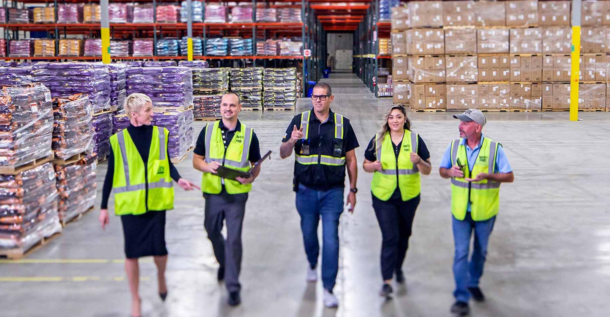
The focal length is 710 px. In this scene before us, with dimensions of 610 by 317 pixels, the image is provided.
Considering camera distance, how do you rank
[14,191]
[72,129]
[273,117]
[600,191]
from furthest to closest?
[273,117]
[600,191]
[72,129]
[14,191]

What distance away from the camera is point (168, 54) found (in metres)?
23.8

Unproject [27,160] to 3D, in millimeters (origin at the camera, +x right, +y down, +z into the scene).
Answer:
(-2553, 15, 6563)

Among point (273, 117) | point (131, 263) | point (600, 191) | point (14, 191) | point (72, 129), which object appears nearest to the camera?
point (131, 263)

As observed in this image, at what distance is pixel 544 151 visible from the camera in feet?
41.5

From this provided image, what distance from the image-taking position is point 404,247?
544 centimetres

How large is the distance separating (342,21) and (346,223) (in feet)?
130

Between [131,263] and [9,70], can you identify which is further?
[9,70]

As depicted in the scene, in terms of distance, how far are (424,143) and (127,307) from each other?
237 centimetres

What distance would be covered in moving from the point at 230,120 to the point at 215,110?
14.1 meters

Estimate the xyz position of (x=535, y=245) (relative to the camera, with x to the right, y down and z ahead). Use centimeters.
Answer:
(216, 82, 669)

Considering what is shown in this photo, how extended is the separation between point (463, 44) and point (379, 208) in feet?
50.9

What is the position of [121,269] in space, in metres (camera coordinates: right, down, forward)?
(-1.53, 0.93, 5.94)

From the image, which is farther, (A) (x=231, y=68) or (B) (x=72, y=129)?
(A) (x=231, y=68)

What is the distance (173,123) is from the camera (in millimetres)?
11594

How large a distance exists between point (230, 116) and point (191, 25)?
63.0ft

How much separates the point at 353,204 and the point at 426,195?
13.5 ft

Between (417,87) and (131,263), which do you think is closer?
(131,263)

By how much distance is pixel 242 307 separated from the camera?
5023 mm

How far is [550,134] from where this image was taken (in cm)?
1506

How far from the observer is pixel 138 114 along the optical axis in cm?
472

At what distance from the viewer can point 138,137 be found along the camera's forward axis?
188 inches

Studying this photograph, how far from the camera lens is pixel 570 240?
22.5 feet
